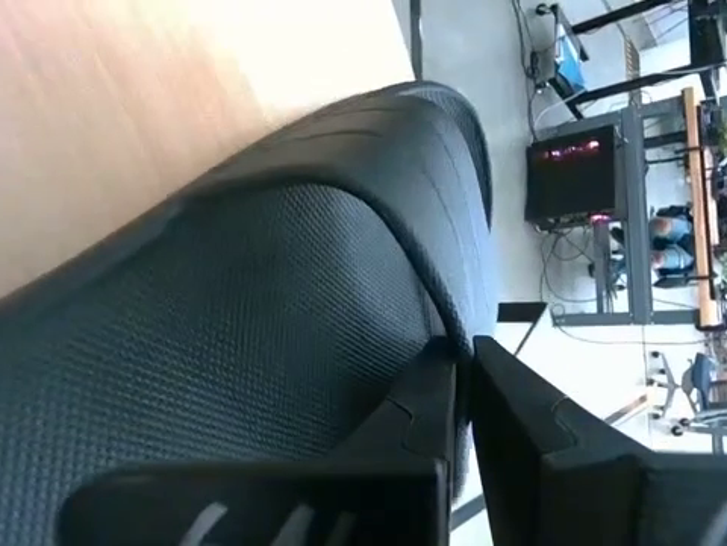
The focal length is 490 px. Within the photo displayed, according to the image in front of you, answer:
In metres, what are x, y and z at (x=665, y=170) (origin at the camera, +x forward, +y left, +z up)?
(3.084, -2.031, 0.691)

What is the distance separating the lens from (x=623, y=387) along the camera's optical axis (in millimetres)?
3814

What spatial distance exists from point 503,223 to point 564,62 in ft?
3.925

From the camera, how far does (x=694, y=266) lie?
2.390 m

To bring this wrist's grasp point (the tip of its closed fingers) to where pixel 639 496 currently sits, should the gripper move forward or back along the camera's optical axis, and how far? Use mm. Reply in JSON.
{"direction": "back", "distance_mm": 71}

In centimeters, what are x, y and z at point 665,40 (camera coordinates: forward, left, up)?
(468.5, -309.2, 239.2)

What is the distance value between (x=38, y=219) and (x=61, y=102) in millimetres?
58

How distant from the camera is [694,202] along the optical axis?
7.748 feet

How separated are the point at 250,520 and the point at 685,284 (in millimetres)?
3117

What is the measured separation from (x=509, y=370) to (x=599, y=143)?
9.052 ft

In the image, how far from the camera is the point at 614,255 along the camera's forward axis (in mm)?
2876

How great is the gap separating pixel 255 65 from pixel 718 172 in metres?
2.885

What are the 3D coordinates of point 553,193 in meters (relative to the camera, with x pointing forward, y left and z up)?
(2.565, -1.032, 0.432)

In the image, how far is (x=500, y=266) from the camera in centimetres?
241.7

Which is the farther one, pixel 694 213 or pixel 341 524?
pixel 694 213

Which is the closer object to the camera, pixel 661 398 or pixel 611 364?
pixel 611 364

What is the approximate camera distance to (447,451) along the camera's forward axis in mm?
61

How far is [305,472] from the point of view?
0.036m

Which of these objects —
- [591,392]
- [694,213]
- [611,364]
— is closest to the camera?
[694,213]

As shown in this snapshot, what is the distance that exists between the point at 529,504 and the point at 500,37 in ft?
9.635

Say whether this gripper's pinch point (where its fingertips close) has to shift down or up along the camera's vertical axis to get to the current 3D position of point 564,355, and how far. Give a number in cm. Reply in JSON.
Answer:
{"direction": "down", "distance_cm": 49.7}

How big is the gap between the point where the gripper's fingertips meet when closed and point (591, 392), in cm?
361.9

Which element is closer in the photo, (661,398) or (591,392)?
(591,392)

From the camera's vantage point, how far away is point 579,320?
111.25 inches

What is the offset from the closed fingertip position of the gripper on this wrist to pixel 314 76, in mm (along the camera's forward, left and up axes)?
(265, 59, 165)

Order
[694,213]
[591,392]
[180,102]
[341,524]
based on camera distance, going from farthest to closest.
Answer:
[591,392]
[694,213]
[180,102]
[341,524]

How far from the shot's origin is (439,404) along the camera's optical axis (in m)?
0.072
